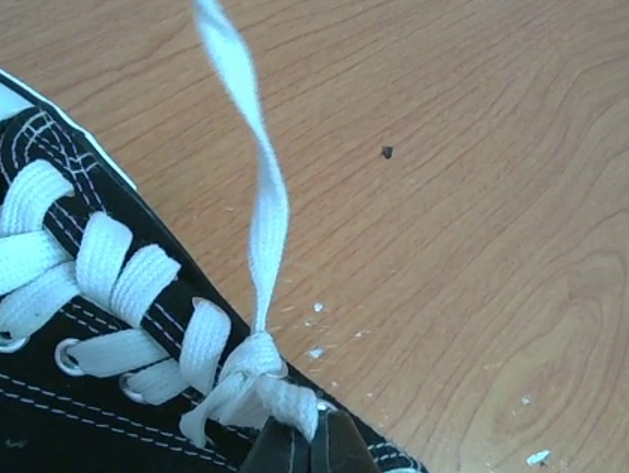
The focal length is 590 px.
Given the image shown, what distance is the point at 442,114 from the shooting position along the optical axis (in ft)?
0.830

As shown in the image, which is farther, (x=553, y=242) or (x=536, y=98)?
(x=536, y=98)

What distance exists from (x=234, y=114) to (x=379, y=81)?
0.068 m

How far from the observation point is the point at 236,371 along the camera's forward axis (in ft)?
0.371

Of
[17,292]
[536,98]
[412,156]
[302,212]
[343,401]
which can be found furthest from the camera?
[536,98]

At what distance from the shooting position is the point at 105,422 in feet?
0.434

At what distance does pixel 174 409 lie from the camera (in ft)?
0.426

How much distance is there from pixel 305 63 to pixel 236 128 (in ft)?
0.149

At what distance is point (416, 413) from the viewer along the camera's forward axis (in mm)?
197

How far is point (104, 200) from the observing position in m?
0.148

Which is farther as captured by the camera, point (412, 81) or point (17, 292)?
point (412, 81)

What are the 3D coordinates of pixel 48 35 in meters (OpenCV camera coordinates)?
(-0.092, -0.069, 0.200)

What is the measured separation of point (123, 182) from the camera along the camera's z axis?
0.157m

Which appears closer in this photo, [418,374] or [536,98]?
[418,374]

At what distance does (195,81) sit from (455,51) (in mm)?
126

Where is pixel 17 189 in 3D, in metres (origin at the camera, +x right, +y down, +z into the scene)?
(-0.065, -0.010, 0.126)

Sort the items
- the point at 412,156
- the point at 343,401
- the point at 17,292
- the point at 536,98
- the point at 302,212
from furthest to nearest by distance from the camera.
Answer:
the point at 536,98 > the point at 412,156 > the point at 302,212 > the point at 343,401 > the point at 17,292

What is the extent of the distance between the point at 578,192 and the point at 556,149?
0.023 meters

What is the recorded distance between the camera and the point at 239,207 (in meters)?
0.201

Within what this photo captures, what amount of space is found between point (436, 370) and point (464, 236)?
0.185 ft

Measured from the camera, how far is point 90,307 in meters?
0.125

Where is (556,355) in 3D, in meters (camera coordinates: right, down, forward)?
(0.093, 0.046, 0.227)

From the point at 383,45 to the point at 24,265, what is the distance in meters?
0.185
